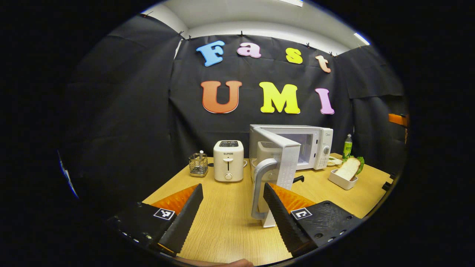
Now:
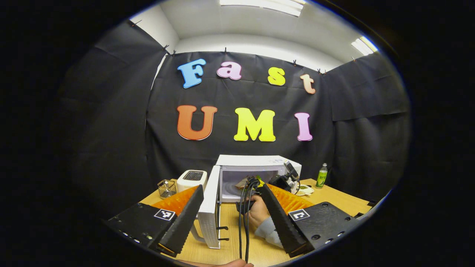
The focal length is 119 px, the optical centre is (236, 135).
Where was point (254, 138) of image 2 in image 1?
[280, 110]
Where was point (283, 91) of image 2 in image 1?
[302, 69]
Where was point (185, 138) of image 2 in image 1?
[211, 112]
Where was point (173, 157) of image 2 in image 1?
[199, 132]
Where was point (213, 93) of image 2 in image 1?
[235, 69]
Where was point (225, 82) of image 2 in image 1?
[246, 59]
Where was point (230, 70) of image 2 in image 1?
[250, 50]
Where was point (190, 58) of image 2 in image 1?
[207, 41]
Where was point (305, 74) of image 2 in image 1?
[319, 55]
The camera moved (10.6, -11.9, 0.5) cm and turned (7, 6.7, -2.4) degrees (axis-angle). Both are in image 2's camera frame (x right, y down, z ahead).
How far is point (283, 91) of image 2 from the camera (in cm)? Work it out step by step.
In image 1: (302, 69)
Lens distortion: too large to triangulate
Depth ~ 97.1 cm
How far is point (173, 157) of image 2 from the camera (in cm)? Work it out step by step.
In image 1: (199, 132)
Lens distortion: too large to triangulate
Depth ~ 78.0 cm
